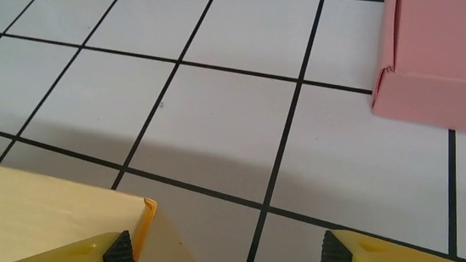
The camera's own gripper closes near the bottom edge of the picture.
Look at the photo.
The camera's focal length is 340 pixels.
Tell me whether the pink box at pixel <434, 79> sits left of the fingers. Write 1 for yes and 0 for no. 0
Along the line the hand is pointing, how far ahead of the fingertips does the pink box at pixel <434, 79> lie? Close to 11.0 cm.
